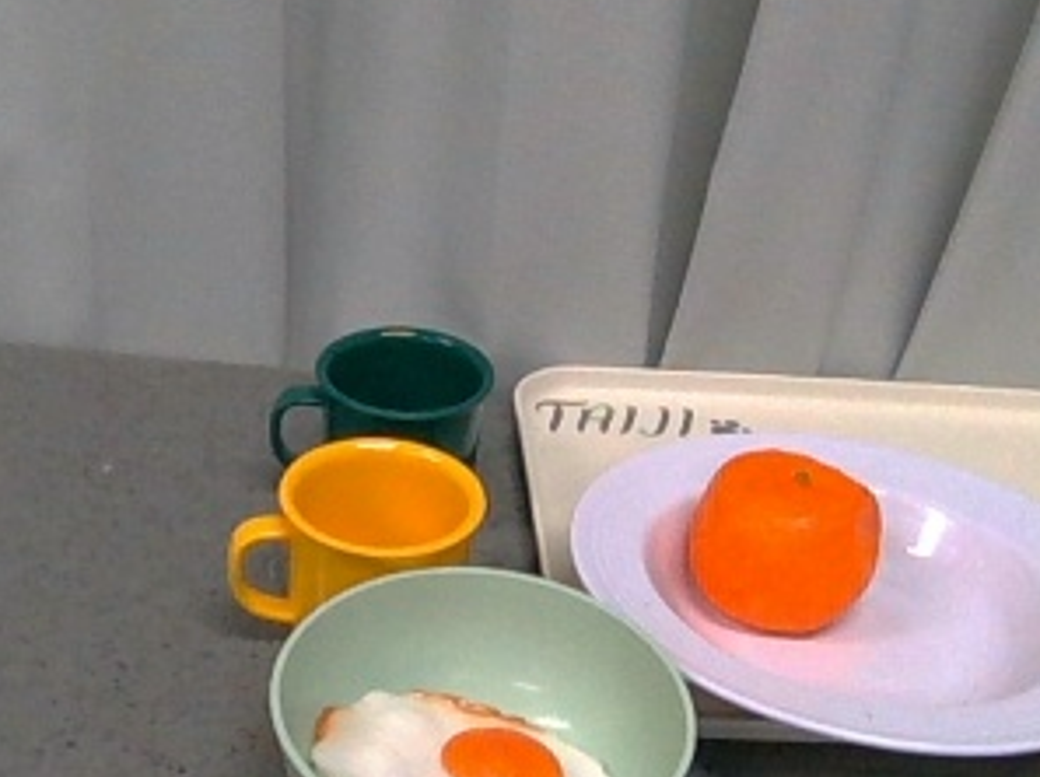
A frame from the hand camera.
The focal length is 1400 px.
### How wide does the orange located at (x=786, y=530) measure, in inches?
2.8in

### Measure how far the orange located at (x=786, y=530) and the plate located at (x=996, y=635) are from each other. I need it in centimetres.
11.4cm

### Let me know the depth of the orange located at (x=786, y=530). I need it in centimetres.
53.6cm

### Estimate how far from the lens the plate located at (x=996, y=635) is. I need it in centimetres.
57.3cm

